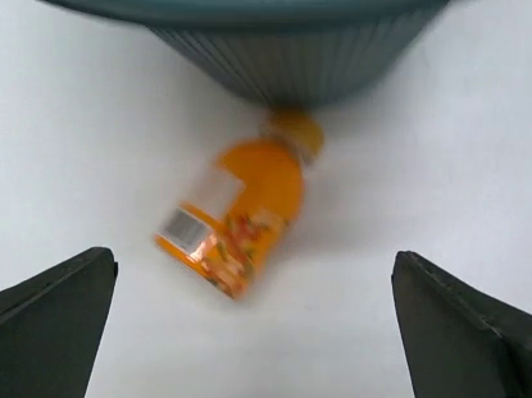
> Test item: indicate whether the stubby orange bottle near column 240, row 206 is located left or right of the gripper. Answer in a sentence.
In the photo, the stubby orange bottle near column 240, row 206 is found to the left of the gripper.
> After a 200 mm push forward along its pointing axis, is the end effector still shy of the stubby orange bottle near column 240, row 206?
no
